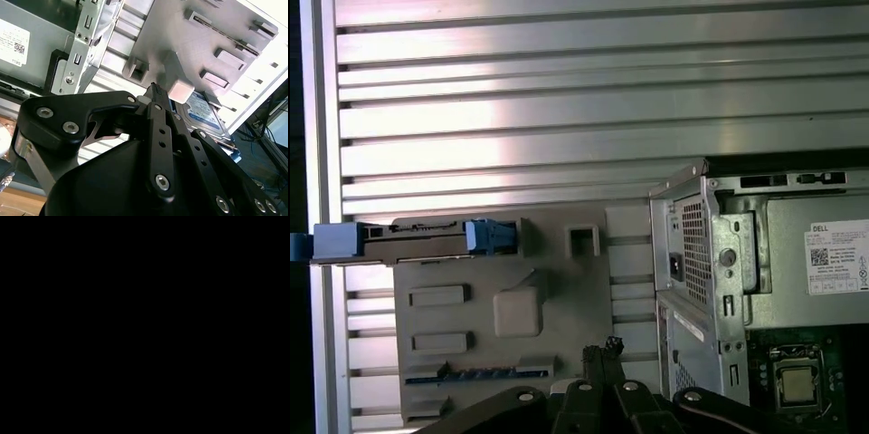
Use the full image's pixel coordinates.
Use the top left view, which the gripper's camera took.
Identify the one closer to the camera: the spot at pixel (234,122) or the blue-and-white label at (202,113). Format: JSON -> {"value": "blue-and-white label at (202,113)"}
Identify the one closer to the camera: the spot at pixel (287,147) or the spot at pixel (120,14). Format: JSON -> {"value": "spot at pixel (120,14)"}
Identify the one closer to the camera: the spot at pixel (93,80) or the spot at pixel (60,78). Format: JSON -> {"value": "spot at pixel (60,78)"}
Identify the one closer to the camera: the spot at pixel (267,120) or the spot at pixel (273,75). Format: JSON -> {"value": "spot at pixel (273,75)"}
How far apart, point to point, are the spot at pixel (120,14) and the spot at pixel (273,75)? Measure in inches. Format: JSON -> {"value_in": 12.7}
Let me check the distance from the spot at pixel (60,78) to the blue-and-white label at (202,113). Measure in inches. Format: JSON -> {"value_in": 8.7}
